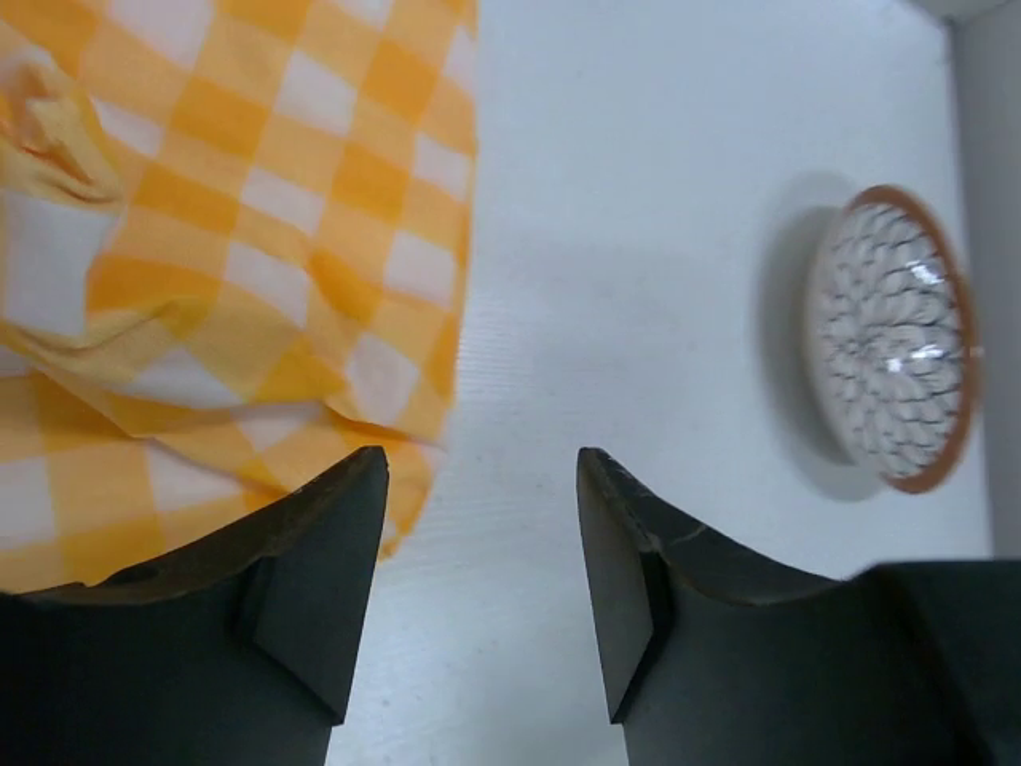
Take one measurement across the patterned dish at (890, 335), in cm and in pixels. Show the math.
True span ≈ 21.1 cm
Opposite edges: (866, 190), (916, 492)
Span in the image = √((916 - 866)² + (492 - 190)²) = 306 px
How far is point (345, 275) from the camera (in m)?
0.209
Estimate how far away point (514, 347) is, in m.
0.294
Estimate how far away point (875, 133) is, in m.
0.507
